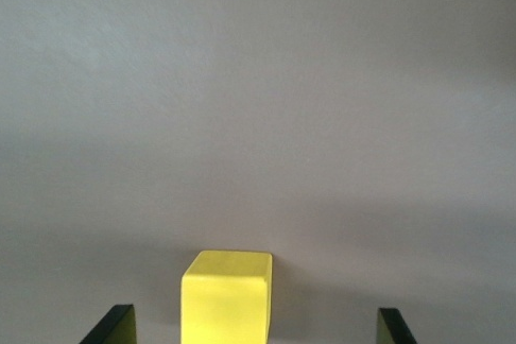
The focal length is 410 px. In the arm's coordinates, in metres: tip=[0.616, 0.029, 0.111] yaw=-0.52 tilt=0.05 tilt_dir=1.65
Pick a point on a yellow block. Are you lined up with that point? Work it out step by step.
Yellow block: at (226, 305)
Where the gripper would land: (274, 244)
Offset right in the picture ≈ -0.026 m
Offset up in the picture ≈ -0.023 m
Picture right, in the arm's axes = (cos(yaw), sin(yaw)) = (cos(-0.52), sin(-0.52)) = (0.868, -0.497)
Picture up, in the arm's axes = (-sin(yaw), cos(yaw)) = (0.497, 0.868)
Move = offset right × picture right + offset up × picture up = -0.026 × (0.868, -0.497) + (-0.023) × (0.497, 0.868) = (-0.034, -0.007) m
Goal = tip + move = (0.616, 0.029) + (-0.034, -0.007) = (0.582, 0.022) m
Distance to move = √((-0.034)² + (-0.007)²) = 0.035 m
Lined up (within 0.02 m)? 0.035 ≥ 0.02, so no
